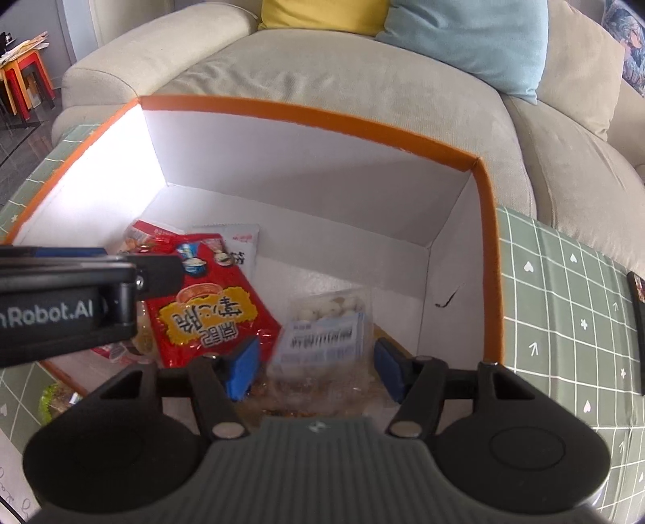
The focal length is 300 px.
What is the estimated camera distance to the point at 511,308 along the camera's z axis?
0.25 metres

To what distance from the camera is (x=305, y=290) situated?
0.800ft

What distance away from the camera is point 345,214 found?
10.52 inches

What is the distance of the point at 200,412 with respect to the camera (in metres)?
0.06

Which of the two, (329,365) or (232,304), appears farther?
(232,304)

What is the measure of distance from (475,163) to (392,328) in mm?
141

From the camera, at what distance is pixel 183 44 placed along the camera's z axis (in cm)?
51.0

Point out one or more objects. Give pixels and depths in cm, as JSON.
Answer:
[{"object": "yellow label", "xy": [209, 310], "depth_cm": 18.1}, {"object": "pale blue label", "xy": [322, 335], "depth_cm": 13.6}, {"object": "green checked cloth", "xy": [564, 302], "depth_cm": 25.8}]

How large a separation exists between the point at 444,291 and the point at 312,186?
13.6cm

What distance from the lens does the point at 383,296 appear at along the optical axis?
0.24 m

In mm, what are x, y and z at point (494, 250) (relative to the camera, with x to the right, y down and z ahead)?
(93, -12, 140)

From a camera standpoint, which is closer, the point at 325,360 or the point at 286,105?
the point at 325,360

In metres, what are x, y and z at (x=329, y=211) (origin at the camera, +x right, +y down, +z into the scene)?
(0.010, -0.055, 0.270)

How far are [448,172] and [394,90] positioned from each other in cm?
33.6

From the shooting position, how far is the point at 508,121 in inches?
18.43

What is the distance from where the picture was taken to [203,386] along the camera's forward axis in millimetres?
73

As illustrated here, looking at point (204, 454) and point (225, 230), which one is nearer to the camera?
point (204, 454)

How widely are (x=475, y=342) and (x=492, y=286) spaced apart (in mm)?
29
